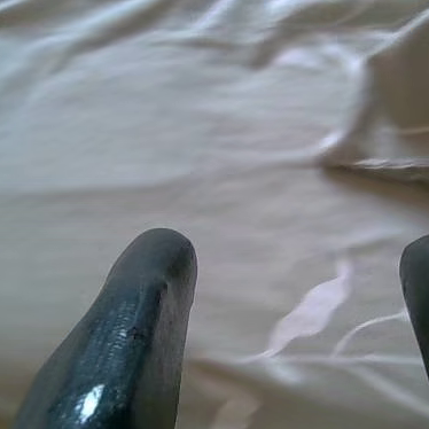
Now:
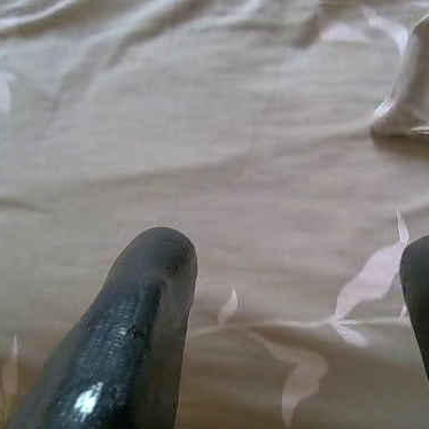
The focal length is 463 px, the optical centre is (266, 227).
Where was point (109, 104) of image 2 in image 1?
[49, 114]
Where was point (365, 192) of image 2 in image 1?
[308, 223]
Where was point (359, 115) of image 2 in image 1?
[308, 143]
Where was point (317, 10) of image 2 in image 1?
[272, 33]
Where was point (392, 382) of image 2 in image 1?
[324, 421]
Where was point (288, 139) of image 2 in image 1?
[234, 163]
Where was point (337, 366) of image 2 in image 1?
[270, 403]
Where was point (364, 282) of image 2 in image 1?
[300, 317]
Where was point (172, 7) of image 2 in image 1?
[124, 17]
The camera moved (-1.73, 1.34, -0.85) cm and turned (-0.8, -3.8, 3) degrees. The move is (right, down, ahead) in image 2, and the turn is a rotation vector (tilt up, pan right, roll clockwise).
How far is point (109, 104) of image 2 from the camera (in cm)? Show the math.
Same point in image 1: (49, 114)
Lens distortion: small
Corrected for the turn = (49, 114) rotated by (0.8, 3.8, -3) degrees = (79, 121)
Shift in x = 79 - 109 = -30 px
Pixels from centre = 79 - 266 = -187 px
Depth = (focal length · move right - pixels from centre · move ahead) / shift = (463 · (-1.73) - (-187) · (-0.85)) / (-30) = (-800.99 - 158.95) / (-30) = -959.94 / (-30) = 32.0 cm
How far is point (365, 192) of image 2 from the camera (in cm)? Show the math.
Same point in image 1: (308, 223)
Lens distortion: small
Corrected for the turn = (308, 223) rotated by (0.8, 3.8, -3) degrees = (339, 213)
Shift in x = 339 - 365 = -26 px
Pixels from centre = 339 - 266 = 73 px
Depth = (focal length · move right - pixels from centre · move ahead) / shift = (463 · (-1.73) - 73 · (-0.85)) / (-26) = (-800.99 - (-62.05)) / (-26) = -738.94 / (-26) = 28.4 cm
